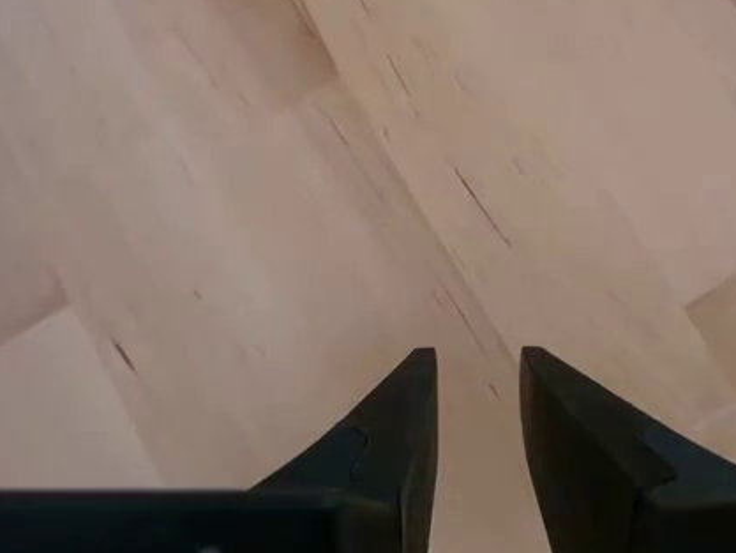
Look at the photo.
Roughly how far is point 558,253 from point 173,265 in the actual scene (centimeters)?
~10.3 centimeters
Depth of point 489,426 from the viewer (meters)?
~0.145 meters
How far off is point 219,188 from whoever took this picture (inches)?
~6.3 inches
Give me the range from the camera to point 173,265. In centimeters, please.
~15.8 centimeters
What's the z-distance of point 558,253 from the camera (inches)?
~5.9 inches
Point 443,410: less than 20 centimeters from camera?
yes
